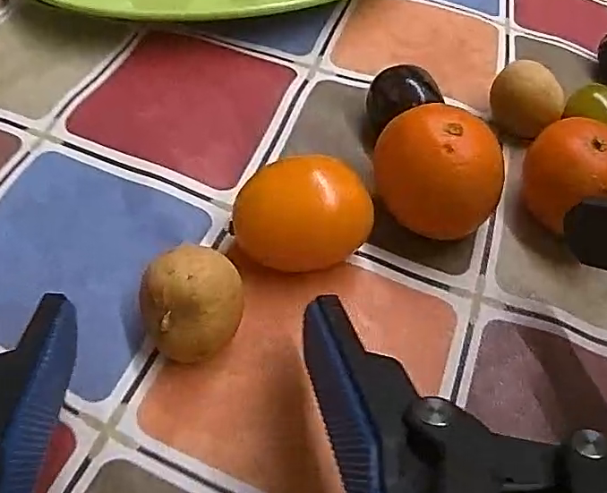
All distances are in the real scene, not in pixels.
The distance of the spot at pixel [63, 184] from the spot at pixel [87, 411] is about 7.7cm.
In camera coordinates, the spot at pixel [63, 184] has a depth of 16.5cm.
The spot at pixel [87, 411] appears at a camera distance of 12.5cm.
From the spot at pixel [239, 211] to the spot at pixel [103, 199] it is 5.0cm.
